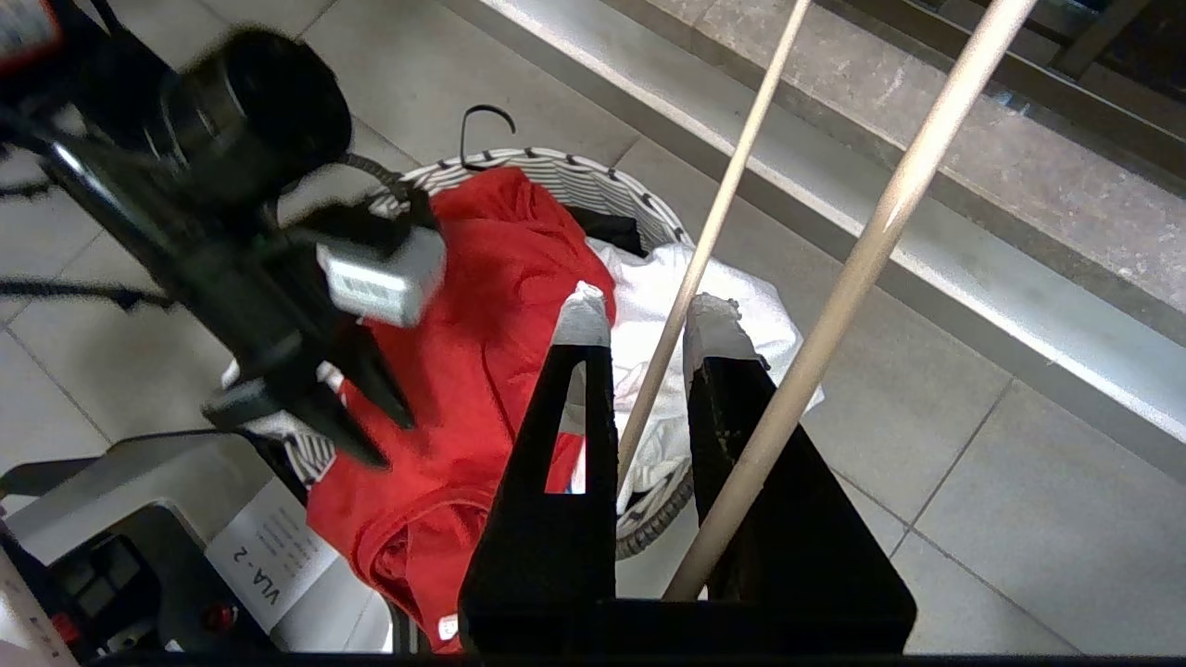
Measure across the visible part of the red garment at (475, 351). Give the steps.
True span ≈ 34.8 cm
Opposite edges: (369, 584), (549, 193)
Span in pixels = √((549 - 369)² + (584 - 193)²) = 430 px
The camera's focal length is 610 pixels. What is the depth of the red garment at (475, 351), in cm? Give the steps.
Depth = focal length · true span / span in pixels = 610 · 34.8 / 430 = 49.4 cm
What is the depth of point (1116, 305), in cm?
56.1
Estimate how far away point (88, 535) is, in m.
0.609
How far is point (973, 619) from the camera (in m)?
0.733
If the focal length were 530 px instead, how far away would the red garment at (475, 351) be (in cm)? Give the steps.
Depth = focal length · true span / span in pixels = 530 · 34.8 / 430 = 42.9 cm
